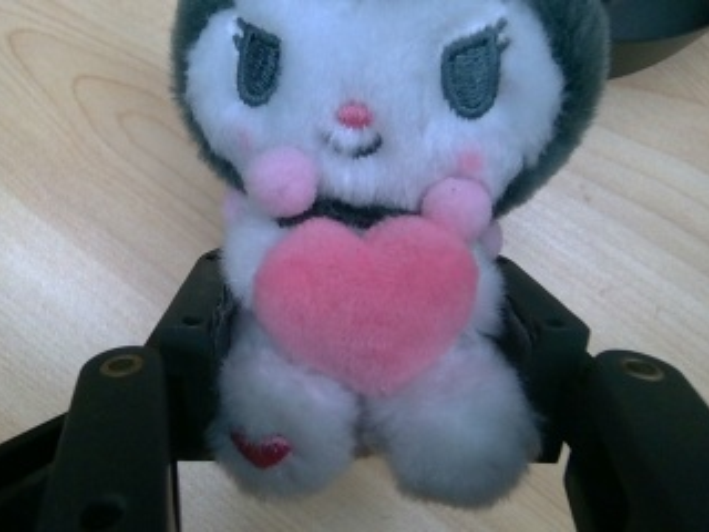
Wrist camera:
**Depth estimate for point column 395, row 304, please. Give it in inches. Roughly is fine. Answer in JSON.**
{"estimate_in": 2}

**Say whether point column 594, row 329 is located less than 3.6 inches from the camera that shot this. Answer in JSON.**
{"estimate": false}

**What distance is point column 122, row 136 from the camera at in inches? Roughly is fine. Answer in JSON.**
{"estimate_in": 6}

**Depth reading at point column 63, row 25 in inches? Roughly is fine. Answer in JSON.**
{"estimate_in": 6}

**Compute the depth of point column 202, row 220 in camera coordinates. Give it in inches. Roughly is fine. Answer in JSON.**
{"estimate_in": 7}

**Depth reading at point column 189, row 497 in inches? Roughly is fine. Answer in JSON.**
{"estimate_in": 6}

